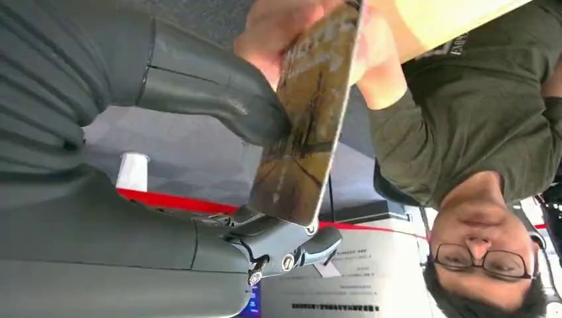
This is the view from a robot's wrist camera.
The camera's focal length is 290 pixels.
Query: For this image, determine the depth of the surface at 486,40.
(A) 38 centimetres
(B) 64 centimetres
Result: (B) 64 centimetres
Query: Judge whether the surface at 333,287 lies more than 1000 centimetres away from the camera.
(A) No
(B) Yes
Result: (A) No
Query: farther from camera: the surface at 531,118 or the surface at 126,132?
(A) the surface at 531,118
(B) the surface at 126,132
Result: (B) the surface at 126,132
